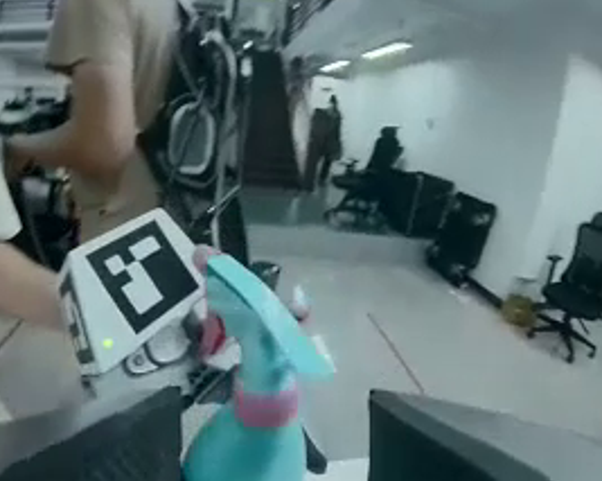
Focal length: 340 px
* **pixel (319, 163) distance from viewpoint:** 5.28 m
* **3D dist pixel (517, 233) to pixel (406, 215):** 1.24 m
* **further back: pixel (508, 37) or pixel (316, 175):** pixel (316, 175)
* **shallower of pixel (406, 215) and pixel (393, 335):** pixel (393, 335)
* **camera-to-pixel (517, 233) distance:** 2.97 m
